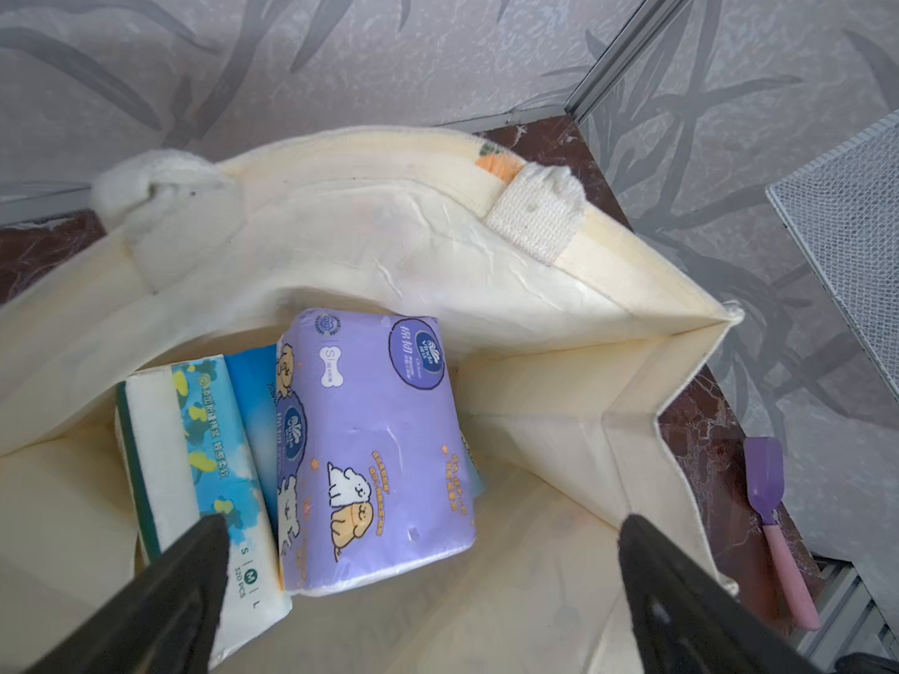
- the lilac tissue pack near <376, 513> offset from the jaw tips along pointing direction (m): 0.077
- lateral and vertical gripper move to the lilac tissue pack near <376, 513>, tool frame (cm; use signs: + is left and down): (2.6, 9.1)
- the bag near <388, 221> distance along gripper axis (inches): 5.7
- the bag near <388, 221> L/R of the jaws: left
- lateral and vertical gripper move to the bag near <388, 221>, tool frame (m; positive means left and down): (0.021, -0.029)
